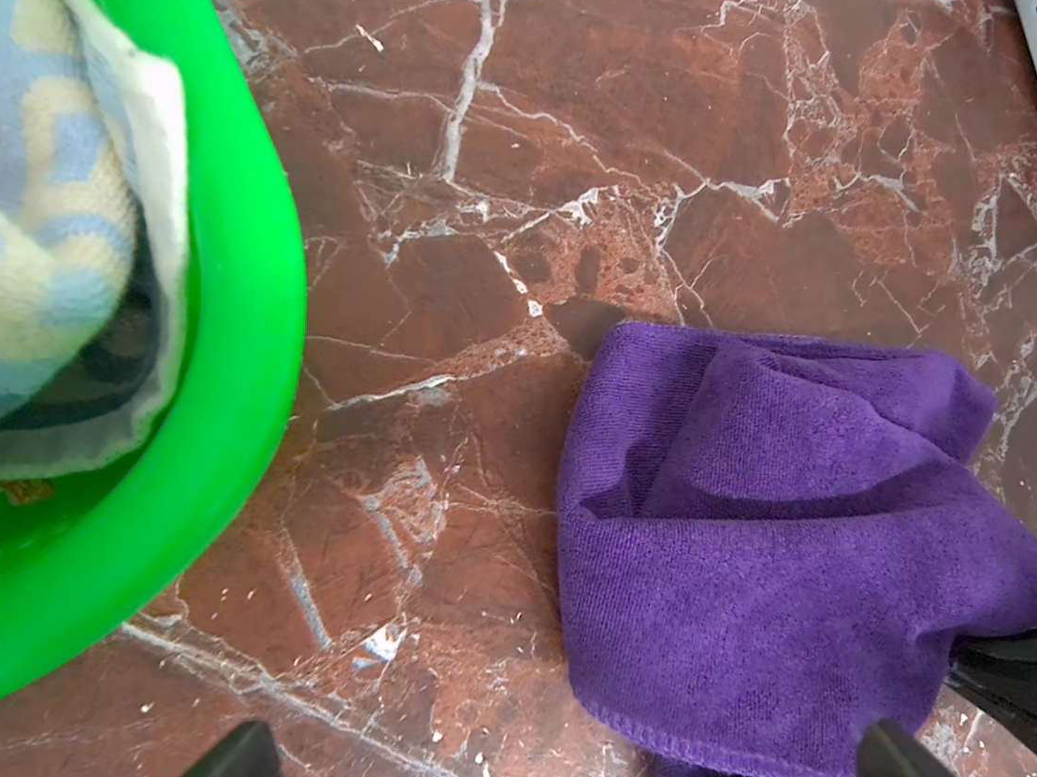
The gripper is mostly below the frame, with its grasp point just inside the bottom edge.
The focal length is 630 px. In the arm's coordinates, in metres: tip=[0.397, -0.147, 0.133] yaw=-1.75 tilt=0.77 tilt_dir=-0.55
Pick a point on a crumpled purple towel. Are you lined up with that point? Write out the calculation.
Crumpled purple towel: at (762, 539)
Going straight down, the gripper lands at: (436, 657)
Error right in the picture ≈ 0.096 m
Error up in the picture ≈ 0.034 m
Picture right, in the arm's axes = (cos(yaw), sin(yaw)) = (cos(-1.75), sin(-1.75)) = (-0.178, -0.984)
Picture up, in the arm's axes = (-sin(yaw), cos(yaw)) = (0.984, -0.178)
Move = error right * picture right + error up * picture up = 0.096 * (-0.178, -0.984) + 0.034 * (0.984, -0.178) = (0.016, -0.101) m
Goal = tip + move = (0.397, -0.147) + (0.016, -0.101) = (0.413, -0.248) m
Distance to move = sqrt(0.016^2 + (-0.101)^2) = 0.102 m
Lined up (within 0.02 m)? 0.102 >= 0.02, so no
